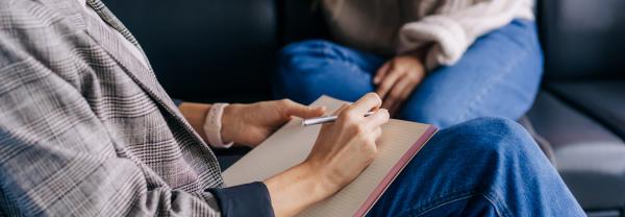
What's the z-distance of the spot at pixel x=452, y=104 from the camera? Use cm. Answer in JSON.
=> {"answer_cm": 204}
nearer the camera? the spot at pixel x=41, y=39 or the white pen @ x=324, y=119
Answer in JSON.
=> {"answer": "spot at pixel x=41, y=39"}
How far is the spot at pixel x=356, y=124 from me, looking through this camera? Use cm. Answer in JSON.
=> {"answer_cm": 152}
What's the spatial distance between the white pen @ x=324, y=119 and the spot at pixel x=41, y=39? Use cm. Answer in JSON.
=> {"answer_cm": 50}
Distance of the spot at pixel x=494, y=139 from the lens? Use cm. Answer in JSON.
=> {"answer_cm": 152}
